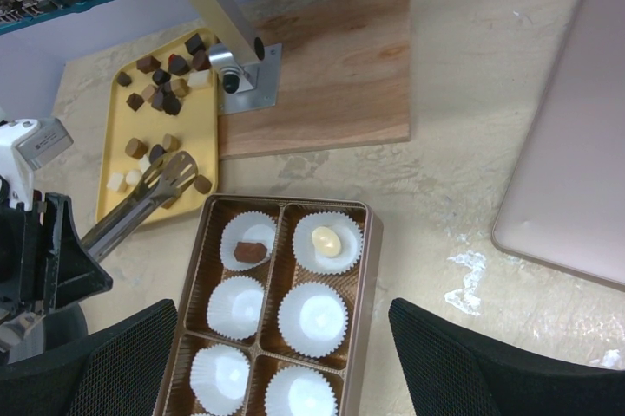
Q1. In which horizontal direction in the image should the gripper be moved to increase its clearance from the chocolate located at <250, 253>?
A: left
B: right
A1. B: right

Q2. Vertically in the frame, which direction is the chocolate located at <250, 253> from the wooden board located at <342, 108>: down or up?
A: up
B: down
A2. B: down

Q3. Along the horizontal axis, is the wooden board located at <342, 108> left of the end effector?
A: No
B: Yes
A3. A: No

Q4. Would the fingertips stop short of the chocolate located at <250, 253> with the gripper advancing 150 mm?
A: No
B: Yes
A4. B: Yes

